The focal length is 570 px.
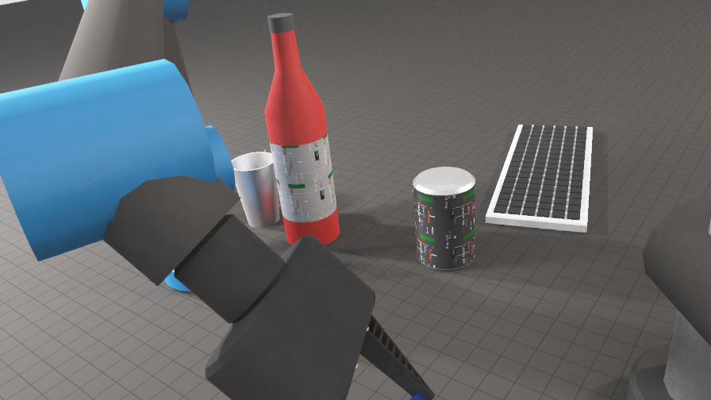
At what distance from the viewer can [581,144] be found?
95.6 cm

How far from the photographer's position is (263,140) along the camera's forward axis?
1175 millimetres

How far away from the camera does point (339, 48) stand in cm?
188.2

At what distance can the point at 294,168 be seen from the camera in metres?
0.727

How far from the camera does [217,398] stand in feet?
1.808

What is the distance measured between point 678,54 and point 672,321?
1.095 metres

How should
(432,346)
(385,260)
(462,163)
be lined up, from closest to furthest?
(432,346), (385,260), (462,163)

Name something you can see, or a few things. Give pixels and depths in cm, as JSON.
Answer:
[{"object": "cup", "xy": [257, 188], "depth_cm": 80.7}, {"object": "keyboard", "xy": [545, 179], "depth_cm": 85.5}, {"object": "can", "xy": [444, 217], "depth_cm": 66.3}, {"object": "bottle", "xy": [299, 142], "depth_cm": 71.1}]

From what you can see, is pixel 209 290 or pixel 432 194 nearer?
pixel 209 290

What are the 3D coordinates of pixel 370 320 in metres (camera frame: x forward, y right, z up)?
(0.384, 0.010, -0.081)

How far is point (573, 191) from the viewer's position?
32.05 inches

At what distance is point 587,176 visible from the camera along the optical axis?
0.858 meters

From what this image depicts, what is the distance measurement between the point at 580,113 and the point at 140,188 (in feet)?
3.354

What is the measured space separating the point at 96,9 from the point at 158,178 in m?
0.225

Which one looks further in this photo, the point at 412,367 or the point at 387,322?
the point at 387,322

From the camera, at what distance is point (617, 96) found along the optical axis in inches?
47.29

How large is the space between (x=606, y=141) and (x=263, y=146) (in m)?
0.640

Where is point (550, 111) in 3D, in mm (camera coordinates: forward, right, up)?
(1160, 395, 180)
